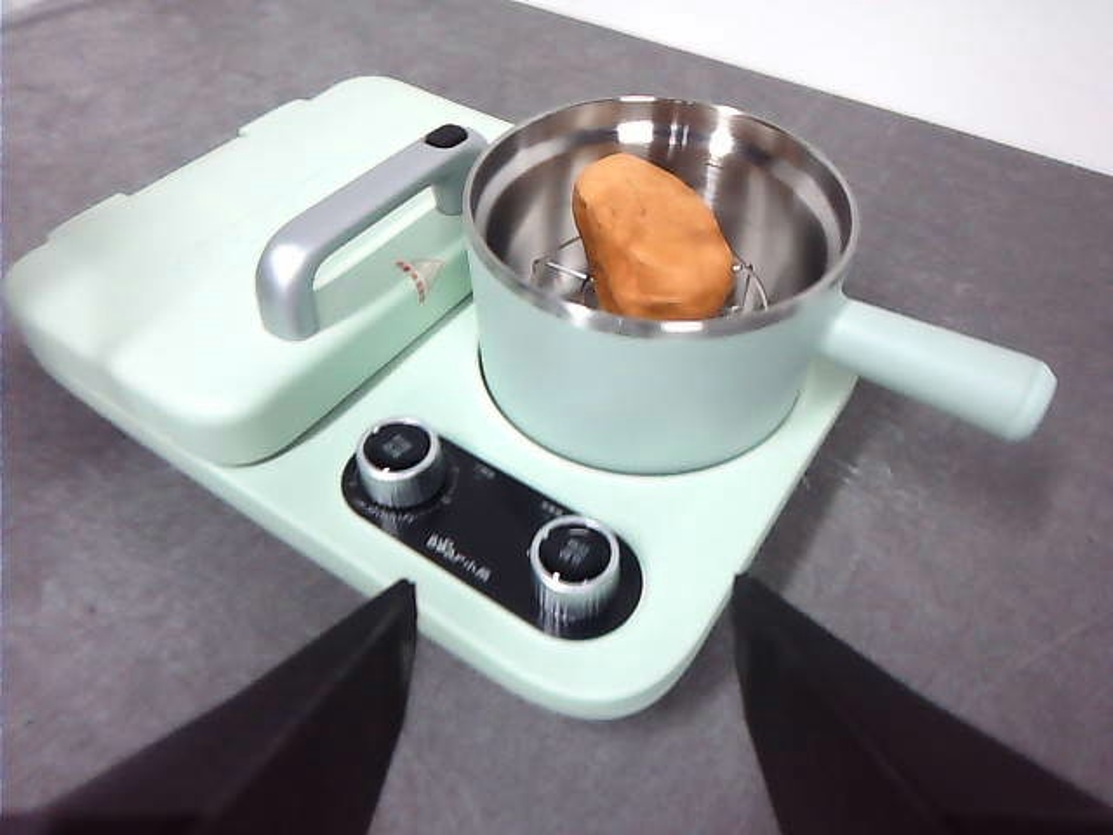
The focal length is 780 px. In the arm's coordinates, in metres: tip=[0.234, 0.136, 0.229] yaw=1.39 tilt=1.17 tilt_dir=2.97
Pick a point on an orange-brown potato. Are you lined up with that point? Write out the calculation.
Orange-brown potato: at (653, 235)
Going straight down, the gripper lands: below the image
Error right in the image: about 0.031 m
Error up in the image: about 0.205 m
Image right, in the arm's axes = (cos(yaw), sin(yaw)) = (cos(1.39), sin(1.39)) = (0.180, 0.984)
Image up, in the arm's axes = (-sin(yaw), cos(yaw)) = (-0.984, 0.180)
Move = error right * image right + error up * image up = 0.031 * (0.180, 0.984) + 0.205 * (-0.984, 0.180) = (-0.196, 0.067) m
New position = tip + move = (0.234, 0.136) + (-0.196, 0.067) = (0.038, 0.203) m
Distance to move = sqrt((-0.196)^2 + 0.067^2) = 0.207 m
Lined up (within 0.02 m)? 0.207 >= 0.02, so no
